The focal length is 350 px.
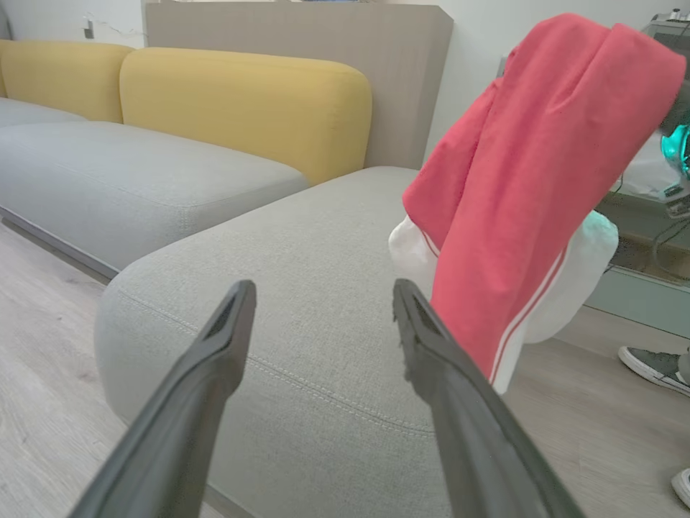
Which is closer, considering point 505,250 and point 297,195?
point 505,250

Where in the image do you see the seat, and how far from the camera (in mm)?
(306, 252), 572 mm

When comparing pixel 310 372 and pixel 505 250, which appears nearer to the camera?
pixel 505 250

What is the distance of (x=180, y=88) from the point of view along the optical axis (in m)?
1.38

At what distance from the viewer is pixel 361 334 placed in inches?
16.75

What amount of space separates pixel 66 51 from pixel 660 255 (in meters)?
2.71

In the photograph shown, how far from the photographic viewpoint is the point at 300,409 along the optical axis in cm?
37.5

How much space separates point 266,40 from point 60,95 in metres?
1.21

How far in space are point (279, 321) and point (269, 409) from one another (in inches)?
3.90

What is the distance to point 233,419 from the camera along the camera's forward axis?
402 mm

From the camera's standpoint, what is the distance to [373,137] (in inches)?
52.93

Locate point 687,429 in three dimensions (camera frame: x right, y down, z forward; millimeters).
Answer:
(813, 405, 823)

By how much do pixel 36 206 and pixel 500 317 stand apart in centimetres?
134.7

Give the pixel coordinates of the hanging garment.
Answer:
(544, 179)

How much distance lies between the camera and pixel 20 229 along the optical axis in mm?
1254

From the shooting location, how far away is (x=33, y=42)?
1.80m

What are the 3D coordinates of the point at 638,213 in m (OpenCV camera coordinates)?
(0.993, -0.154, 1.185)

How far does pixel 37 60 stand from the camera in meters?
1.74

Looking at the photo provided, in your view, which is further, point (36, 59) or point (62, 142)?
point (36, 59)
